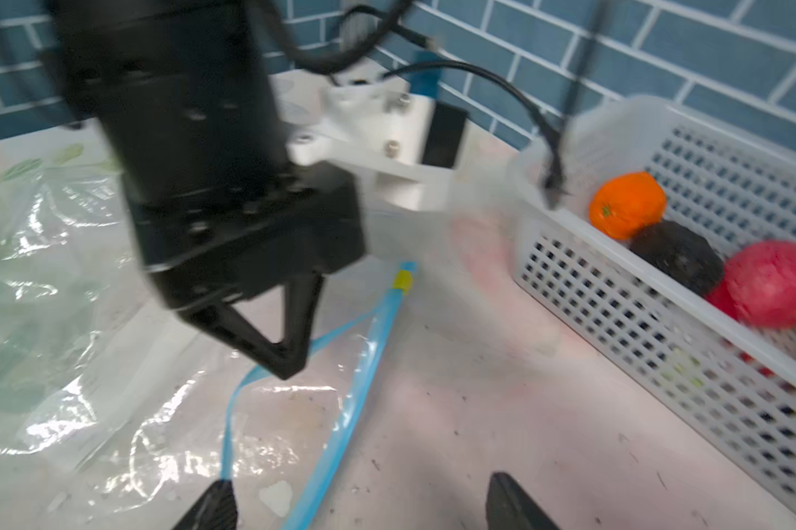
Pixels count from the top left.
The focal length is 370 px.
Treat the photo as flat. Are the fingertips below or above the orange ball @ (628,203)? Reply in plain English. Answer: The fingertips appear below the orange ball @ (628,203) in the photo.
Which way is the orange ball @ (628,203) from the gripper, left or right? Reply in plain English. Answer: Pretty sure it's right.
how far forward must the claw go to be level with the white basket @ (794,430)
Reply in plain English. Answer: Estimated 3.4 in.
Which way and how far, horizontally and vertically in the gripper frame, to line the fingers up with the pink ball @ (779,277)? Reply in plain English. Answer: The in-plane displacement from the gripper axis to the pink ball @ (779,277) amounts to 13.8 in right and 1.8 in down.
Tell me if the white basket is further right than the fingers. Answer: yes
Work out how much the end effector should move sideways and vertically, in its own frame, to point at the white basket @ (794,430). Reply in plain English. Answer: The gripper should go 9.8 in right and 3.0 in down.
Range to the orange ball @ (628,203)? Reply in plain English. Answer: About 14.3 in from the camera.
